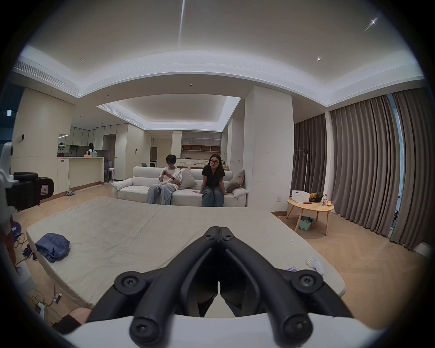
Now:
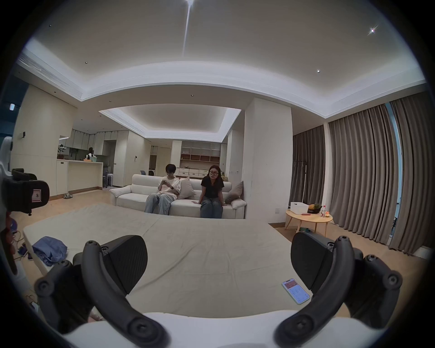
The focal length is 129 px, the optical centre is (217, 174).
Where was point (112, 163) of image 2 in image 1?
[113, 158]
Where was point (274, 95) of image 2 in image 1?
[273, 83]
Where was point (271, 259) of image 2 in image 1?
[272, 246]
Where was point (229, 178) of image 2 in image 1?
[230, 167]
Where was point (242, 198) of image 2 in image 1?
[244, 186]
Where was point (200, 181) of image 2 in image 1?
[201, 170]
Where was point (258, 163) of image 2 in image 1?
[259, 152]
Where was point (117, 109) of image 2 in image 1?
[115, 103]
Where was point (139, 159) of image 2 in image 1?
[139, 151]
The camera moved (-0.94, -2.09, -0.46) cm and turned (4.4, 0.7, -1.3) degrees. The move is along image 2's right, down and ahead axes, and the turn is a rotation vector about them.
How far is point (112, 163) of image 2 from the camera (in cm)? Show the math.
Match in image 1: (113, 158)
Lens distortion: too large to triangulate
Estimated depth ≈ 454.7 cm
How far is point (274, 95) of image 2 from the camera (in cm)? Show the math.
Match in image 1: (273, 83)
Lens distortion: too large to triangulate
Estimated depth ≈ 193.3 cm
